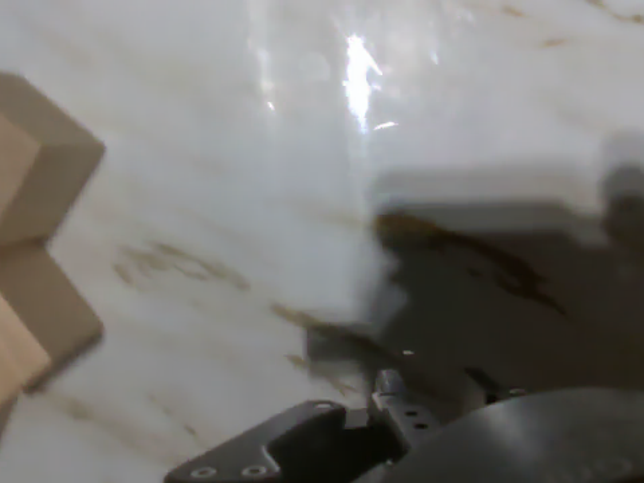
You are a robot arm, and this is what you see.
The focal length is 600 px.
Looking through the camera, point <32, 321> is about 292 mm away.
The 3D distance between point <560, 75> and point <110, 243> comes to 251 mm.
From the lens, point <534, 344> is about 325 mm away.
